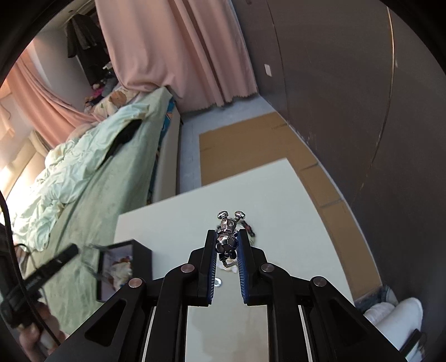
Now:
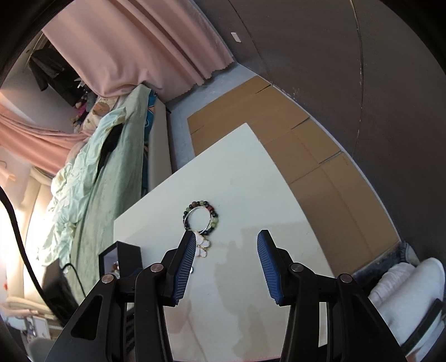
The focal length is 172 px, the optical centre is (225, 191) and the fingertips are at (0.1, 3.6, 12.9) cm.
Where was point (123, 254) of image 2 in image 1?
[137, 255]
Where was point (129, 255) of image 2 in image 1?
[141, 256]
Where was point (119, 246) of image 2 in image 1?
[134, 244]
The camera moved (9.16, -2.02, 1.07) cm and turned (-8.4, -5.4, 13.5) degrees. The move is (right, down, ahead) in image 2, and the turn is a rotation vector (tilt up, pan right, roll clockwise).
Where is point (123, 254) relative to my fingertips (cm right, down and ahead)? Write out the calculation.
Same point in image 1: (137, 255)
Lens distortion: too large to triangulate
Depth by eye ≈ 26.8 cm
Right of the camera ≈ -19.3 cm
Down from the camera ≈ 12.0 cm
From the fingertips = (right, down, depth) − fingertips = (-19.3, 12.0, 26.8) − (0.1, 3.6, 12.9) = (-19.4, 8.4, 13.9) cm
Between the fingers? no
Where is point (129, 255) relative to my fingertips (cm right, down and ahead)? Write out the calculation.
Same point in image 1: (141, 256)
Lens distortion: too large to triangulate
Depth by eye ≈ 28.1 cm
Right of the camera ≈ -18.8 cm
Down from the camera ≈ 12.5 cm
From the fingertips = (right, down, depth) − fingertips = (-18.8, 12.5, 28.1) − (0.1, 3.6, 12.9) = (-18.9, 8.9, 15.2) cm
Between the fingers? no
